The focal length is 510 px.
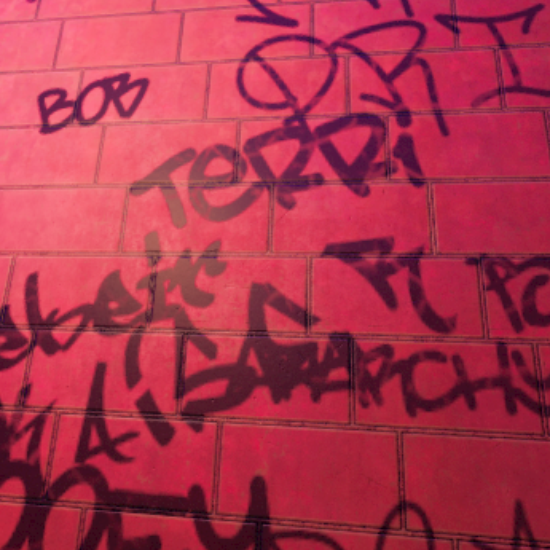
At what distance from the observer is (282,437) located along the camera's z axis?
294 cm

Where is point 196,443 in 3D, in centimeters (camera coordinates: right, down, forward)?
(-46, 96, 297)

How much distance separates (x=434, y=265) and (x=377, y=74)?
1.42 m

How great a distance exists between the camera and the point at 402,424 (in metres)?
2.91

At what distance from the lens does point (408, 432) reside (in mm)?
2894

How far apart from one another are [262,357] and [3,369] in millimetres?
1648

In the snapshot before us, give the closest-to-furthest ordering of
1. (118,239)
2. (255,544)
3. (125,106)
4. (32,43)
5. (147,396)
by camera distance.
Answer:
1. (255,544)
2. (147,396)
3. (118,239)
4. (125,106)
5. (32,43)

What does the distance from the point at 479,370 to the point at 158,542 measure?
2.00 m

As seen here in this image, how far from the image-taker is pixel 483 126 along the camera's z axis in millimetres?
3344

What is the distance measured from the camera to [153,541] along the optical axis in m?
2.85

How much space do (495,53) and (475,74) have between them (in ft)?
0.70

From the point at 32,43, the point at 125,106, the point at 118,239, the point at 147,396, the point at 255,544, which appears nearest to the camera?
the point at 255,544

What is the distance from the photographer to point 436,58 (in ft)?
11.5

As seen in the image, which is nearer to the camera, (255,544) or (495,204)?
(255,544)

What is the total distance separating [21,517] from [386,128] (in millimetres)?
3266

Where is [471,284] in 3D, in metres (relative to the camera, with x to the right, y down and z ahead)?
(1.14, 0.04, 3.08)

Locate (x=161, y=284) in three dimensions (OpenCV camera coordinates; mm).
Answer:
(-733, 51, 3241)

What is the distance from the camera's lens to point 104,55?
12.4 ft

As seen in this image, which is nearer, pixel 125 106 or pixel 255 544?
pixel 255 544

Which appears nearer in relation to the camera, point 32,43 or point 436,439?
point 436,439

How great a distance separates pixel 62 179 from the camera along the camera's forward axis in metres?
3.51

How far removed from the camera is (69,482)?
297 centimetres

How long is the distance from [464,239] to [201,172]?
1740 mm
